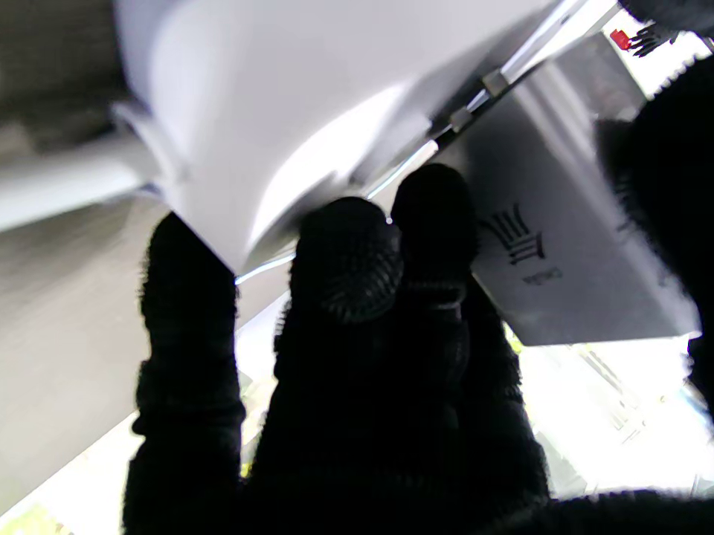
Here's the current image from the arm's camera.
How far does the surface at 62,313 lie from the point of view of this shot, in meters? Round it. ~0.10 meters
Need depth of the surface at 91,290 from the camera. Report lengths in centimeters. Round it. ~10 centimeters
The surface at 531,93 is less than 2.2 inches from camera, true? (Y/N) N
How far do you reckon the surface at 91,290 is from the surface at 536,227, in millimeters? ~110 millimeters
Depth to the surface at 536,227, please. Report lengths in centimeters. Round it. ~9 centimeters
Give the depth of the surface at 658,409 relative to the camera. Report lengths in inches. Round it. ~36 inches
